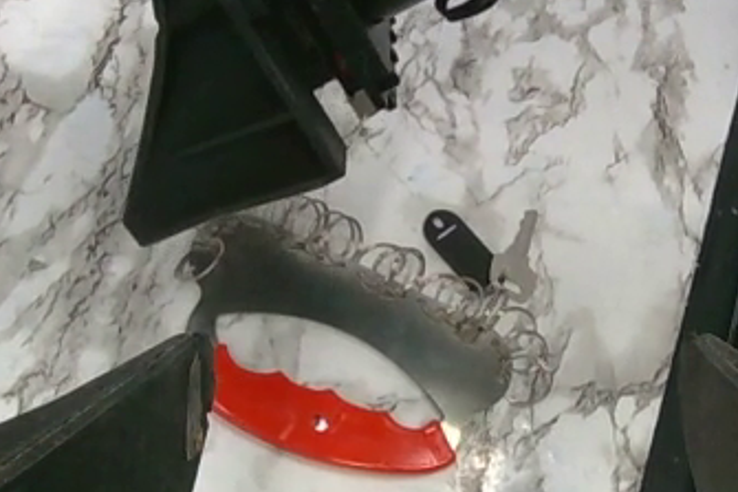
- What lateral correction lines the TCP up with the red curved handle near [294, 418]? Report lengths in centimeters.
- left by 6.8 centimeters
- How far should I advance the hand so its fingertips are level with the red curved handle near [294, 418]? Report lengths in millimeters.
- 89 millimeters
